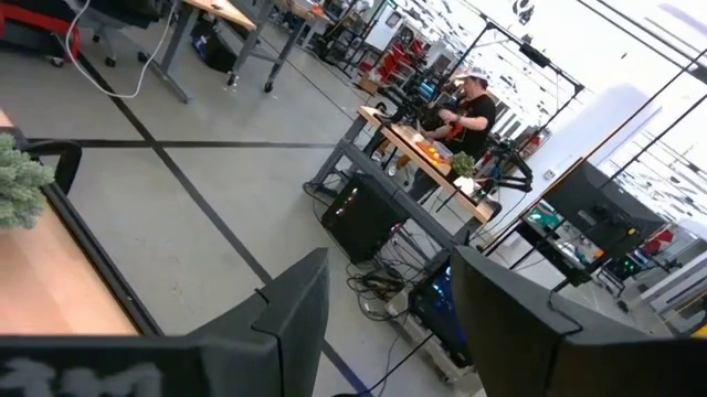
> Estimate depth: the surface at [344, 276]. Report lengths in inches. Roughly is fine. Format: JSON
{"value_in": 96}
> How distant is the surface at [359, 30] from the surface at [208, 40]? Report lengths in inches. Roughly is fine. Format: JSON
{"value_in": 93}
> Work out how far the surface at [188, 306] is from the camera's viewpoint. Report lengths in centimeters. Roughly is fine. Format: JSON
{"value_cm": 158}
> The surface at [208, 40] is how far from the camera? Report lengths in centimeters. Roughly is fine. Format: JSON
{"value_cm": 364}
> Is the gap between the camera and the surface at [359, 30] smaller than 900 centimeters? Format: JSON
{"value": true}
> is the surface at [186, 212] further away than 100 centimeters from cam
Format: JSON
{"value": true}
